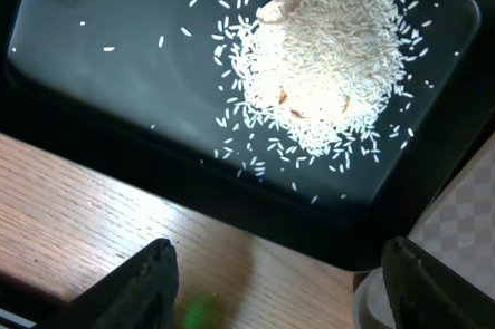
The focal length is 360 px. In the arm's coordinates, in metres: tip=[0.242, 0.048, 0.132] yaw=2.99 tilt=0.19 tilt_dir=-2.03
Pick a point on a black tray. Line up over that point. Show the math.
Black tray: pixel (50, 60)
Going straight down, the gripper lands at: (263, 121)
Offset right in the picture ≈ -0.127 m
Offset up in the picture ≈ 0.037 m
Picture right, in the arm's axes = (cos(yaw), sin(yaw)) = (cos(2.99), sin(2.99)) = (-0.989, 0.151)
Picture up, in the arm's axes = (-sin(yaw), cos(yaw)) = (-0.151, -0.989)
Move = offset right × picture right + offset up × picture up = -0.127 × (-0.989, 0.151) + 0.037 × (-0.151, -0.989) = (0.120, -0.056) m
Target = tip + move = (0.242, 0.048) + (0.120, -0.056) = (0.362, -0.008) m
Length of the move = √(0.120² + (-0.056)²) = 0.132 m
Lined up already (within 0.02 m)? 0.132 ≥ 0.02, so no
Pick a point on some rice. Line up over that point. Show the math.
Rice: pixel (320, 50)
Going straight down, the gripper lands at: (263, 121)
Offset right in the picture ≈ 0.033 m
Offset up in the picture ≈ 0.045 m
Picture right, in the arm's axes = (cos(yaw), sin(yaw)) = (cos(2.99), sin(2.99)) = (-0.989, 0.151)
Picture up, in the arm's axes = (-sin(yaw), cos(yaw)) = (-0.151, -0.989)
Move = offset right × picture right + offset up × picture up = 0.033 × (-0.989, 0.151) + 0.045 × (-0.151, -0.989) = (-0.039, -0.040) m
Target = tip + move = (0.242, 0.048) + (-0.039, -0.040) = (0.203, 0.008) m
Length of the move = √((-0.039)² + (-0.040)²) = 0.056 m
Lined up already (within 0.02 m)? 0.056 ≥ 0.02, so no
